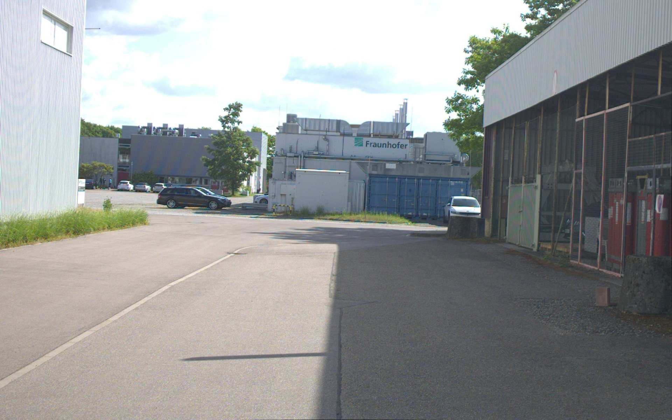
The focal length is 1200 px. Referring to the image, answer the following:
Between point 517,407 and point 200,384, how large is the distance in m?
2.58

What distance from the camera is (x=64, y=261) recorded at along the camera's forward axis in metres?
22.2

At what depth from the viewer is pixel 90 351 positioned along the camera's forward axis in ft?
38.2

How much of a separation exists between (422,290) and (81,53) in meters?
24.7

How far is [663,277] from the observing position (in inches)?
605

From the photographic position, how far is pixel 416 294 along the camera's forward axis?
1818 cm

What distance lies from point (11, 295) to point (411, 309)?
533cm

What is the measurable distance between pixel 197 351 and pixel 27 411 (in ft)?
10.3

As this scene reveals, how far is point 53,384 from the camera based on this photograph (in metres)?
9.66

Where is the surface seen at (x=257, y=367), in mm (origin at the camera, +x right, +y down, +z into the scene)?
(-670, 1405, 10497)

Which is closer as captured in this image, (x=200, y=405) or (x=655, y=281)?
(x=200, y=405)

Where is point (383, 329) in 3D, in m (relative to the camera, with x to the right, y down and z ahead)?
(0.56, 1.40, 13.62)

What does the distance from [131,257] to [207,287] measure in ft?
21.7

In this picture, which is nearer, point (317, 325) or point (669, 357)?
point (669, 357)

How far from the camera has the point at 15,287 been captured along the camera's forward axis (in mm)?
17012

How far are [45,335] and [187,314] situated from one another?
8.75 ft

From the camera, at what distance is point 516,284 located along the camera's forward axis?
20.8m

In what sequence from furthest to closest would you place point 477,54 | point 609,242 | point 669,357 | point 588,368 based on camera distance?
point 477,54, point 609,242, point 669,357, point 588,368

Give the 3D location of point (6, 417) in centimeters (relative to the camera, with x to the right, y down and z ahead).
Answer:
(-226, 145, 828)

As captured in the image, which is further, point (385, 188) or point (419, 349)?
point (385, 188)

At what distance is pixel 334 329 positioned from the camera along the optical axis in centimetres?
1349

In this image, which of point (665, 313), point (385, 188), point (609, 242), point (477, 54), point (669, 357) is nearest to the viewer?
point (669, 357)

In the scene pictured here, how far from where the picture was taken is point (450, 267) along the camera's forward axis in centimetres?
2538
